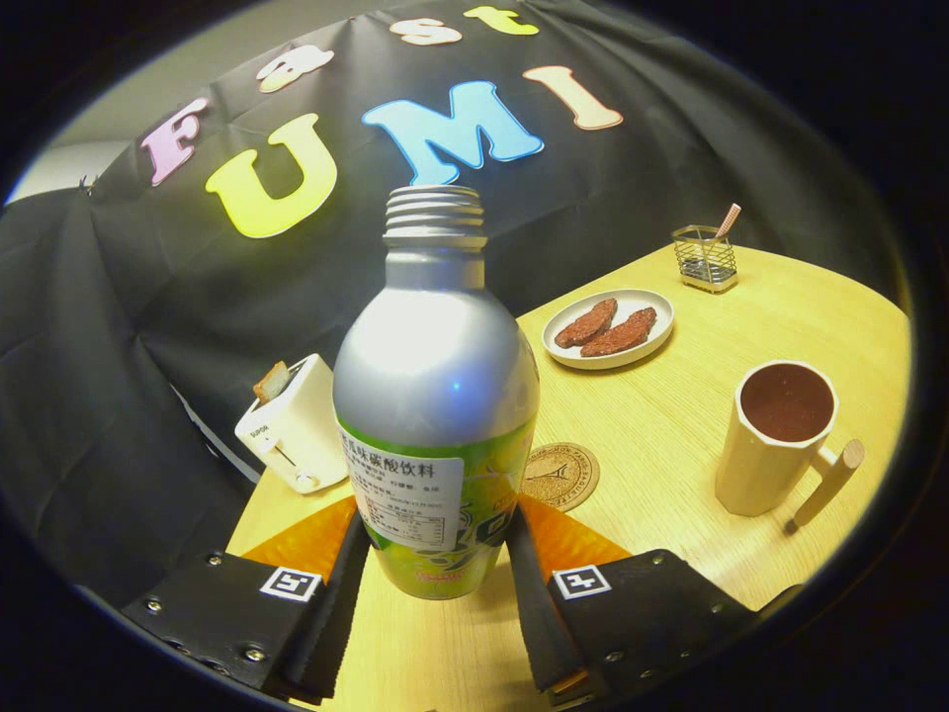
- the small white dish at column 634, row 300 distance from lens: 459 millimetres
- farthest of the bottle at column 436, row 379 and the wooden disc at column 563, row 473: The wooden disc
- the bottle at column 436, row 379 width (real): 57 millimetres
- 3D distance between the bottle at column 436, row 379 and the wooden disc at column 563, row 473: 253 millimetres
